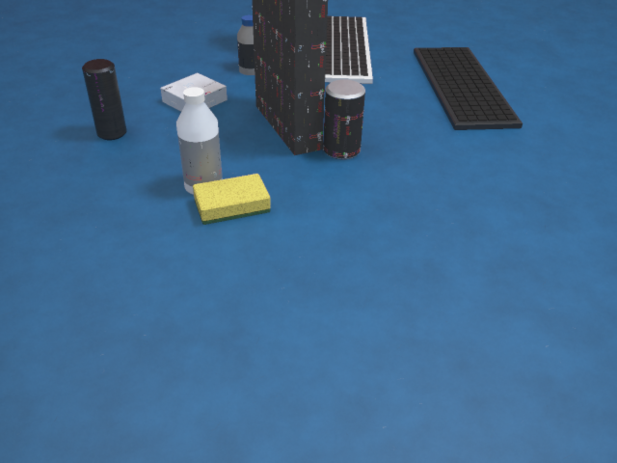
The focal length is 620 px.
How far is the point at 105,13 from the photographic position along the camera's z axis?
159.6 cm

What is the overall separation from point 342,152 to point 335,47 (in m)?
0.451

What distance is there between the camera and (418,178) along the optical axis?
1030 millimetres

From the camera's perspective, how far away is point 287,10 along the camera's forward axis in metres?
0.945

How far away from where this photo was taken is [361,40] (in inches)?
56.80

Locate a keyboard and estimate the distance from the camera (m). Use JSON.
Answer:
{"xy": [466, 90], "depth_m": 1.253}

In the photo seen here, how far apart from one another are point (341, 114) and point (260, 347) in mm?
443

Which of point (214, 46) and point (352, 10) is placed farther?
point (352, 10)

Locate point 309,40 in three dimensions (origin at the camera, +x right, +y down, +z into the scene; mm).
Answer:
(2, -297, 958)

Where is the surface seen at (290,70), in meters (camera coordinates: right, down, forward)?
(-0.029, -0.259, 0.996)

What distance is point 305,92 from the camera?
101.1 cm

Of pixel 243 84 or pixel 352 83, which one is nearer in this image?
pixel 352 83

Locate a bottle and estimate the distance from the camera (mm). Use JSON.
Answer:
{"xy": [246, 46], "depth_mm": 1288}

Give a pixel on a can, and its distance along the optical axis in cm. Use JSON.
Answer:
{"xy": [343, 119], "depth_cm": 101.8}

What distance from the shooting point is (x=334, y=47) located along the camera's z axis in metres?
1.409

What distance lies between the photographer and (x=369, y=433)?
2.147 feet

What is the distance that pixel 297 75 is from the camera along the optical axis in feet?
3.238

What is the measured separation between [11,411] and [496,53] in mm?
1246

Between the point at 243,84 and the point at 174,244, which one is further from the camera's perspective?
the point at 243,84

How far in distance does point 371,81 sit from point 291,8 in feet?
1.324
